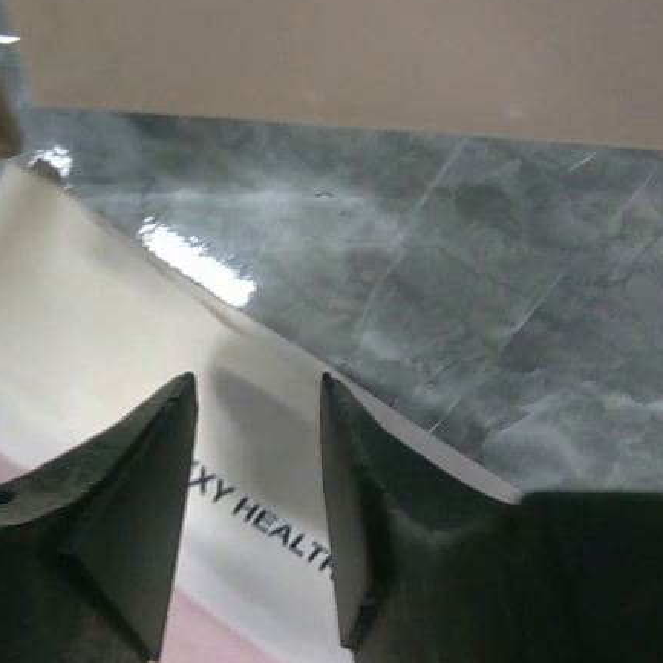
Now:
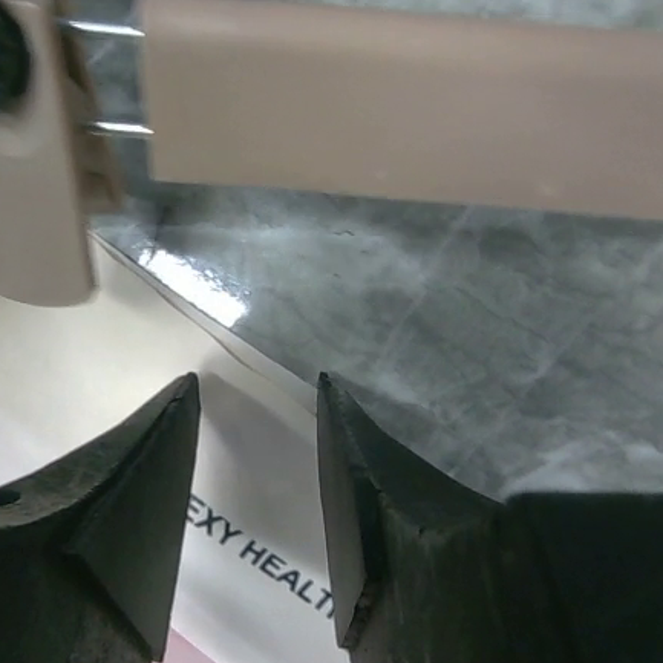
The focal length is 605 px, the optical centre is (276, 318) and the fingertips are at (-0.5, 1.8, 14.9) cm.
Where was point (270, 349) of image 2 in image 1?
[256, 312]
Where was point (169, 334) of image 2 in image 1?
[159, 302]
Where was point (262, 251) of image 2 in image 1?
[244, 216]
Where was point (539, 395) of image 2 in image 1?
[517, 349]
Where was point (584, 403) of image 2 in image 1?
[561, 355]
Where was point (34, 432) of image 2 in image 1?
[36, 402]
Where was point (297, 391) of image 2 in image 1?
[286, 352]
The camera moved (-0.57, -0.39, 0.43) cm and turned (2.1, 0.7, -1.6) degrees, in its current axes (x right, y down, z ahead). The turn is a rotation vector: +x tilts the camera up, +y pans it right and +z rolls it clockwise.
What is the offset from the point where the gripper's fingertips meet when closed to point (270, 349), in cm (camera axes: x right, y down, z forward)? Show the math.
Match in image 1: (256, 312)
Lens distortion: small
Without the rotation = (256, 312) rotated by (-2.1, -0.7, 1.6) degrees = (248, 334)
Disparity in x = 248 - 270 = -22 px
Pixels from centre = 248 - 276 = -28 px
Depth = (focal length · move right - pixels from centre · move ahead) / disparity = (605 · (-0.57) - (-28) · 0.43) / (-22) = (-344.85 - (-12.04)) / (-22) = -332.81 / (-22) = 15.1 cm
Right of the camera = (x - centre x) · depth / focal length = (270 - 276) · 15.1 / 605 = -0.1 cm
Down from the camera = (y - centre y) · depth / focal length = (349 - 318) · 15.1 / 605 = 0.8 cm
Offset = (right, down, depth) - fingertips = (-0.1, 0.8, 15.1) - (-0.5, 1.8, 14.9) = (0.4, -1.0, 0.2) cm
Between the fingers? maybe
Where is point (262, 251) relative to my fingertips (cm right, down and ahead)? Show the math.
Match in image 1: (244, 216)
Lens distortion: small
Without the rotation = (244, 216) rotated by (-2.1, -0.7, 1.6) degrees = (239, 238)
Disparity in x = 239 - 262 = -23 px
Pixels from centre = 239 - 276 = -37 px
Depth = (focal length · move right - pixels from centre · move ahead) / disparity = (605 · (-0.57) - (-37) · 0.43) / (-23) = (-344.85 - (-15.91)) / (-23) = -328.94 / (-23) = 14.3 cm
Right of the camera = (x - centre x) · depth / focal length = (262 - 276) · 14.3 / 605 = -0.3 cm
Down from the camera = (y - centre y) · depth / focal length = (251 - 318) · 14.3 / 605 = -1.6 cm
Offset = (right, down, depth) - fingertips = (-0.3, -1.6, 14.3) - (-0.5, 1.8, 14.9) = (0.2, -3.4, -0.6) cm
Between the fingers? no
